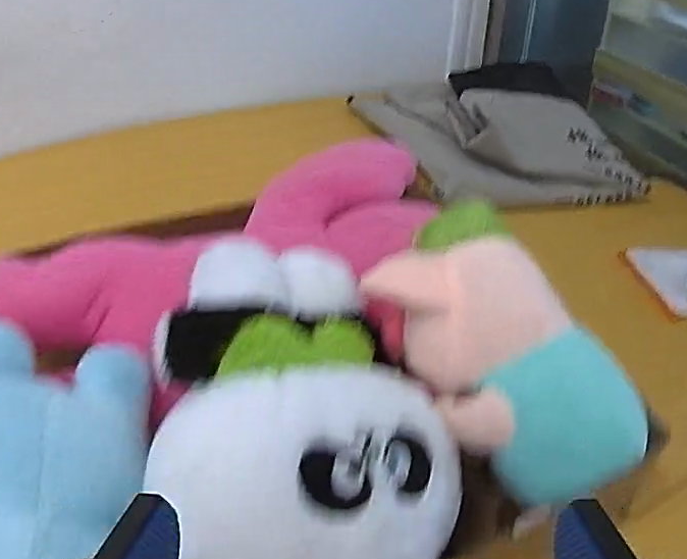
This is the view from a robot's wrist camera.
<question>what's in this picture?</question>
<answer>Several colorful plush toys are piled together on a yellowish wooden table, with some grey-beige fabric and clear drawers behind them.</answer>
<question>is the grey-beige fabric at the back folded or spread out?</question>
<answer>It's folded and lying flat on the table.</answer>
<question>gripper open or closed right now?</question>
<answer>Open, tips wide apart</answer>
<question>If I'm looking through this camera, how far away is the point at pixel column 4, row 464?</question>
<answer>Roughly 25cm.</answer>
